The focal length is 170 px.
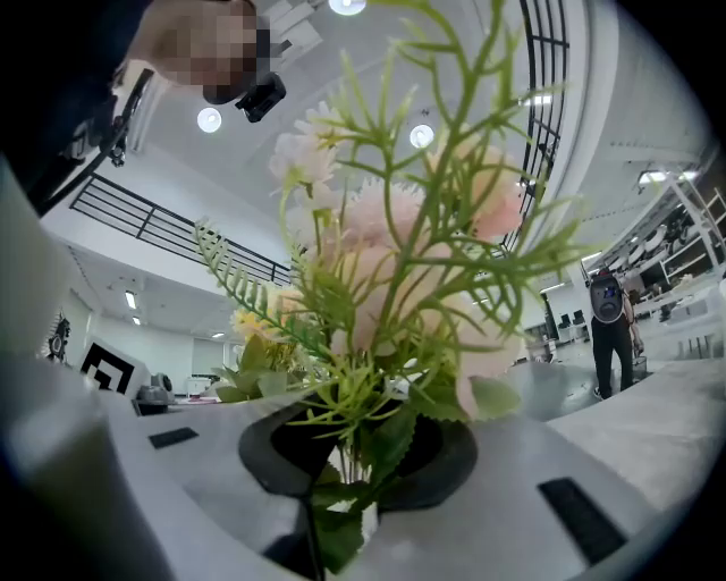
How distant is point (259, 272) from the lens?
3.313m

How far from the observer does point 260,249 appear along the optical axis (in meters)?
3.510

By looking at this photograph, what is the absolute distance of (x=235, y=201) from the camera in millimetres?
3159

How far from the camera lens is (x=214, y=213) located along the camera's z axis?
8.907ft

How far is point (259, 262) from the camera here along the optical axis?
3.381 meters

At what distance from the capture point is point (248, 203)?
347.0 centimetres

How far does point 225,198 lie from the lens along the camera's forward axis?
2.939m

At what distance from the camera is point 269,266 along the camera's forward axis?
141.19 inches

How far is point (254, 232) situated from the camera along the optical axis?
3479mm
